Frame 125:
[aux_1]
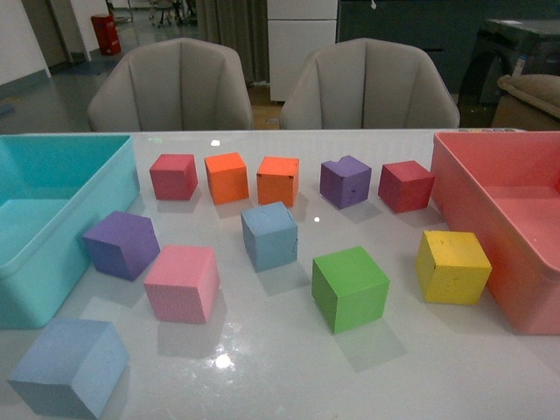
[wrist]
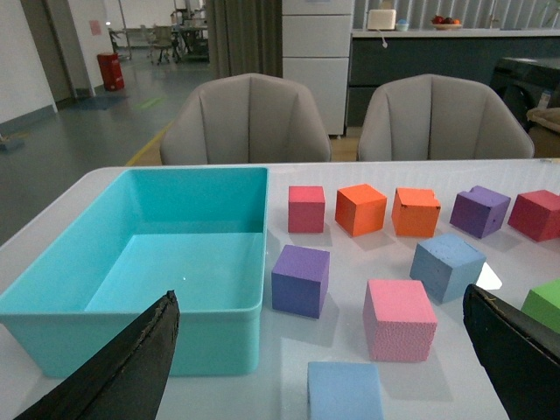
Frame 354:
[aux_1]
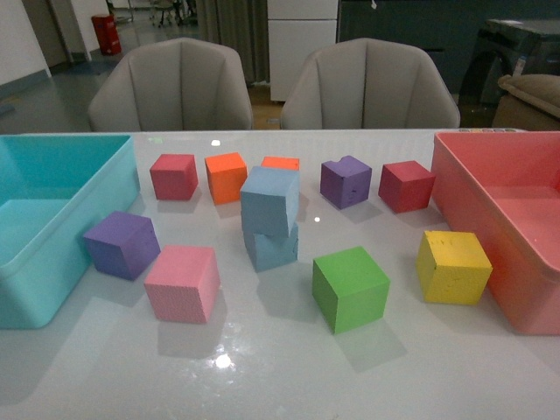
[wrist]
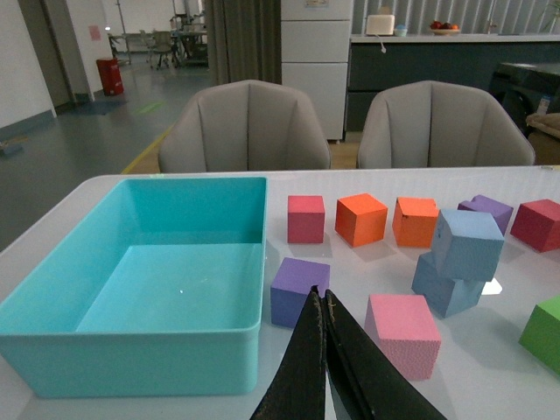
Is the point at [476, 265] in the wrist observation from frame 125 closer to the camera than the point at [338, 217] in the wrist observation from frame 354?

Yes.

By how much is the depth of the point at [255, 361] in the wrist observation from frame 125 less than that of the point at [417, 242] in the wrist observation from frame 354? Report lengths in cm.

20.4 cm.

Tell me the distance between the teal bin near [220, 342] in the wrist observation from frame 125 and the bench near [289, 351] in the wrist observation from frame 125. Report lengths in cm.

9.7 cm.

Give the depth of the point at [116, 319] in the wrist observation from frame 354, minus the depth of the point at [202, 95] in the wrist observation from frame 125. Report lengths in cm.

-59.8 cm.

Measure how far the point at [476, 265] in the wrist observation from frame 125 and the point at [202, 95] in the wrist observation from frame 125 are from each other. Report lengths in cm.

87.6 cm.

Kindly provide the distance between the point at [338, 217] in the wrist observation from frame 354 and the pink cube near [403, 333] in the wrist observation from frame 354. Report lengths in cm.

27.5 cm.

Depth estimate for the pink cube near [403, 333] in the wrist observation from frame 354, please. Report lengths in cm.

33.4 cm.

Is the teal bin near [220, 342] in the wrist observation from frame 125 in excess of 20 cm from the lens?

Yes.

